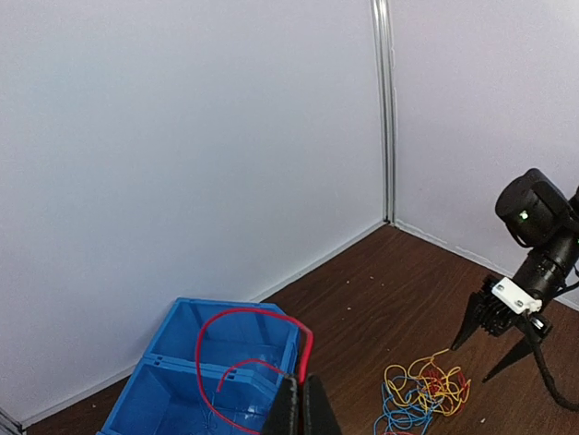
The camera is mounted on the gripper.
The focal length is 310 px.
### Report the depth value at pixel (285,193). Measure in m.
Roughly 0.694 m from the viewpoint.

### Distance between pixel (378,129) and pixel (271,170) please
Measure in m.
I get 0.356 m.

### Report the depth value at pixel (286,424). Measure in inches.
Roughly 2.5 in.

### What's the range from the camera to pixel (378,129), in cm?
Its depth is about 81.5 cm.

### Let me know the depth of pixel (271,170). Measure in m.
Depth: 0.654 m.

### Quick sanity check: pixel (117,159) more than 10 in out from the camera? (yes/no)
Yes.

